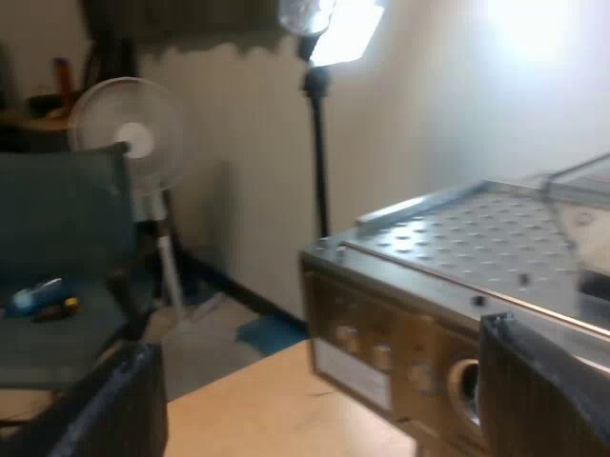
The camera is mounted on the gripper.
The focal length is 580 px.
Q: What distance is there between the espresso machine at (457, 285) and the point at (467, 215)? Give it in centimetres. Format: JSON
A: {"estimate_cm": 13.2}
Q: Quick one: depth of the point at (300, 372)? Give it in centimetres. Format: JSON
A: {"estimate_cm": 83.4}
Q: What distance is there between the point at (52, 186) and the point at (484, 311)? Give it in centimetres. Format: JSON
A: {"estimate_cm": 157.1}
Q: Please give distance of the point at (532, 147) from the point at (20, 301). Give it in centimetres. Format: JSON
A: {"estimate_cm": 139.2}
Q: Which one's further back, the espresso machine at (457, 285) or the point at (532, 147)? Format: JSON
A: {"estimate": "point at (532, 147)"}
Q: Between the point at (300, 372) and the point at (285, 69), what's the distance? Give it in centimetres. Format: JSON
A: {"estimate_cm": 138.6}
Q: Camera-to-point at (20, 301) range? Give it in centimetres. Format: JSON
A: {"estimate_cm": 163.5}
